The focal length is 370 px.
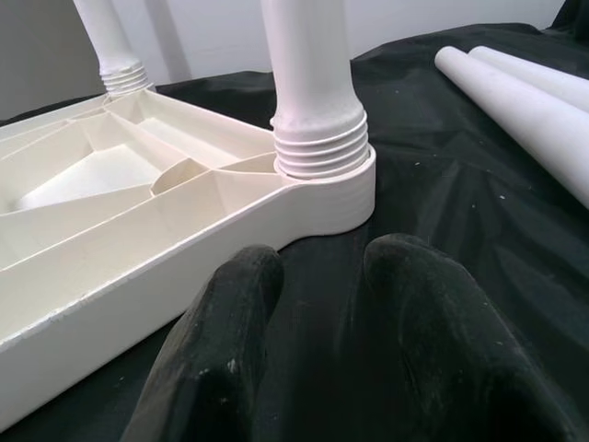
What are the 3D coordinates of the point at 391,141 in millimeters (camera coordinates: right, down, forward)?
(72, -55, 275)

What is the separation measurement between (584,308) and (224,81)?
45.3 centimetres

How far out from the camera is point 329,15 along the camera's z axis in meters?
0.146

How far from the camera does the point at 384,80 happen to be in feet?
1.351

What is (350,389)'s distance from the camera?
4.81 inches

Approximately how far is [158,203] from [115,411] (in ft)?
0.302

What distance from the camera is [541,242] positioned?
167 millimetres

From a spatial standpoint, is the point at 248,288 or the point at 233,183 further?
the point at 233,183

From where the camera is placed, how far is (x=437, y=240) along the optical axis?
0.580 ft

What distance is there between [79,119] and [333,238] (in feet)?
0.902

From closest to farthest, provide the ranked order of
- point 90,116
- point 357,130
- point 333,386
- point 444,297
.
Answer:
point 444,297, point 333,386, point 357,130, point 90,116

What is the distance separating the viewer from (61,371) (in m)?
0.135

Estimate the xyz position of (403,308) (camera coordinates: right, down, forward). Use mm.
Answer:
(23, 19, 77)

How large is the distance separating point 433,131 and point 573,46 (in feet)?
0.946

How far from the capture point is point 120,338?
0.144m

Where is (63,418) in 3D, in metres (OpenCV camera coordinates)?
(-0.082, 0.072, 0.133)

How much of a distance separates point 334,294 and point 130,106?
0.328 m

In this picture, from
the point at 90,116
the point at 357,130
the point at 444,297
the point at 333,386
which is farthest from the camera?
the point at 90,116

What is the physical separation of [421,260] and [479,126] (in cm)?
23.7

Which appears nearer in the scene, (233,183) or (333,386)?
(333,386)

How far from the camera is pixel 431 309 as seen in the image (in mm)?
67

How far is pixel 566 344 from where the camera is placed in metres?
0.125
